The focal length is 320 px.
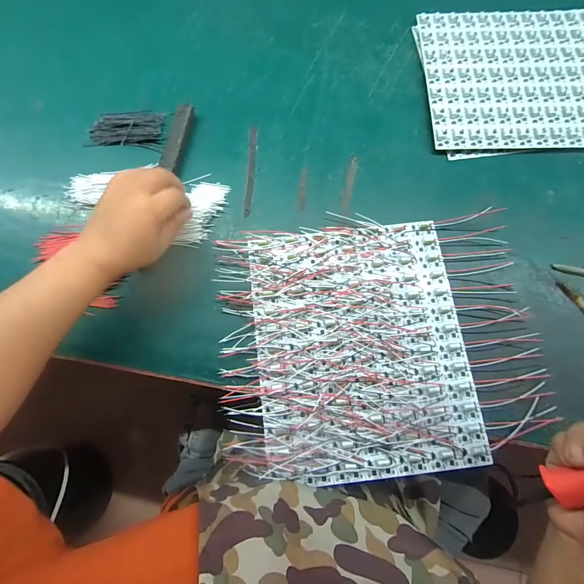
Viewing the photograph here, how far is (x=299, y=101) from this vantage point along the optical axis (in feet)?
1.561

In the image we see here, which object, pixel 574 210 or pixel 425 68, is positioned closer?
pixel 574 210

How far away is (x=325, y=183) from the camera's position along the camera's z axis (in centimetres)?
43.9

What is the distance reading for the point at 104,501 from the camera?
1.022m

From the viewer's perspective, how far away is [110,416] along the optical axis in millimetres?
1093

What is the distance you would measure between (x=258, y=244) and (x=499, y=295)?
0.307 m

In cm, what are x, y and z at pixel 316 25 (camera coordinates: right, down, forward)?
(3.9, -42.3, 51.2)

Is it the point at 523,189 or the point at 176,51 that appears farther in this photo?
the point at 176,51

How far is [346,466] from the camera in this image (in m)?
0.349

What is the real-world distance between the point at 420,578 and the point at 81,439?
43.41 inches

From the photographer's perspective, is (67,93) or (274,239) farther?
(67,93)

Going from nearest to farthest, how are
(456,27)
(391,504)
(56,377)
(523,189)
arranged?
(391,504), (523,189), (456,27), (56,377)

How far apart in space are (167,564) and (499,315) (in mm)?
410

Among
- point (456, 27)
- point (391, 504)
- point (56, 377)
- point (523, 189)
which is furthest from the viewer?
point (56, 377)

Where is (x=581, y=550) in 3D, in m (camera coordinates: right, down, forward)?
(0.249, 0.222, 0.277)

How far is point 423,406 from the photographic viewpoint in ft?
1.201

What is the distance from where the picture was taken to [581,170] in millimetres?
443

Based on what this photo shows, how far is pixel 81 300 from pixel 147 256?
0.075m

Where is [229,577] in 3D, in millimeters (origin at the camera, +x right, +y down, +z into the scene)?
(-43, 197, 222)

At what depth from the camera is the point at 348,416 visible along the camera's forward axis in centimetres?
36.2

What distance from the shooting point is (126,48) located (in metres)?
0.502

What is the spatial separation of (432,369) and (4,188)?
0.606 metres

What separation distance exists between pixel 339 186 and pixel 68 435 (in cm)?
111.6
